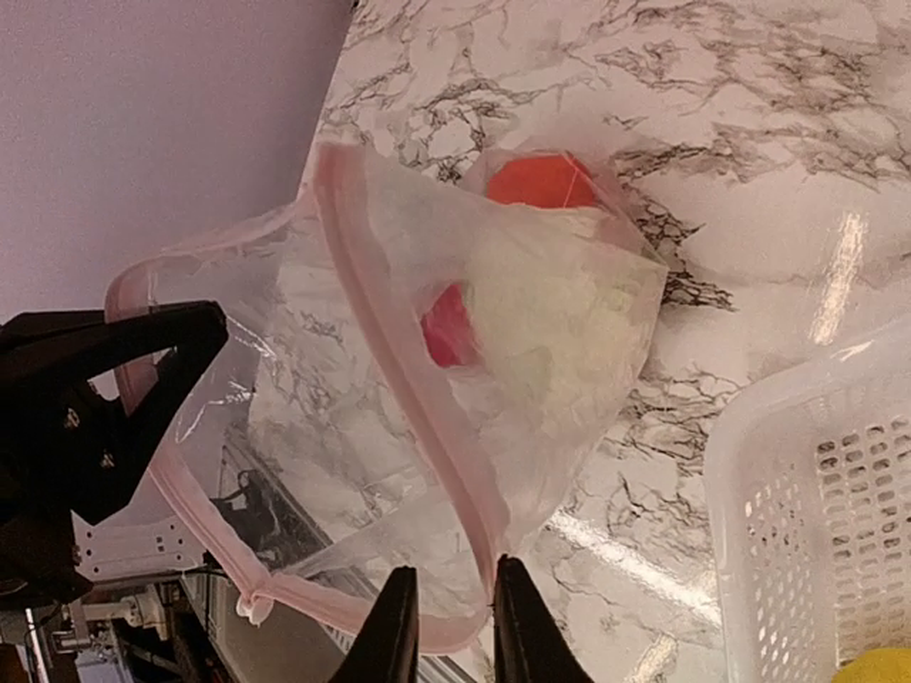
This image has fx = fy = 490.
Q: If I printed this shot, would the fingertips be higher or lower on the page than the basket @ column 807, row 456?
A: The fingertips are lower in the shot.
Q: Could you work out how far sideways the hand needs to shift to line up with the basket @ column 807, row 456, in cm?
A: Lining my fingers up with the basket @ column 807, row 456 takes a sideways move of 21.1 cm right.
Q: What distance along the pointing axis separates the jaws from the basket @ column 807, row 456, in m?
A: Moving straight along its axis, the tool tip reaches the level of the basket @ column 807, row 456 after 0.110 m.
